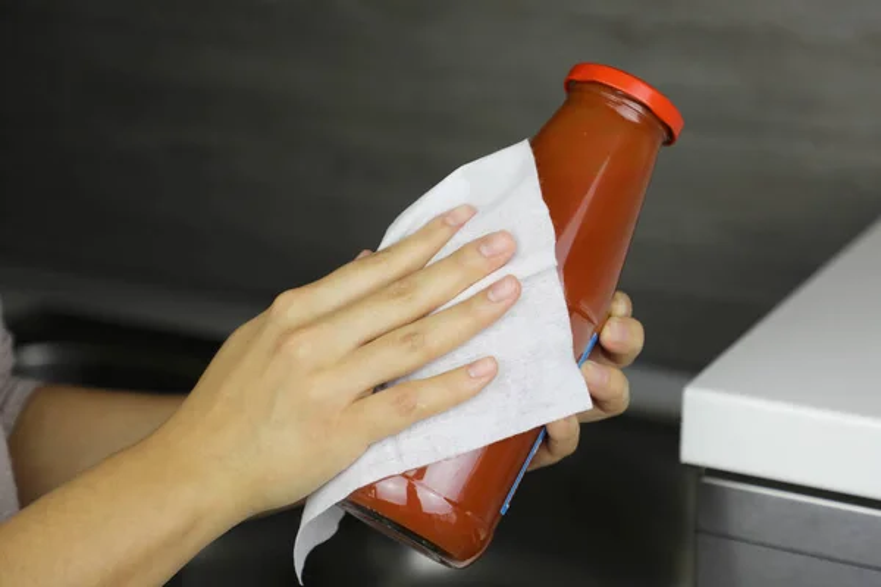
Prompt: Tell me the distance between the white wipe at (508, 341) and the red bottle cap at (632, 91).
Response: 108 millimetres

Prompt: I'd like the real length of the red bottle cap, please.
Response: 47 millimetres

Prompt: Length of the red sauce (longest side)?
Response: 199 millimetres

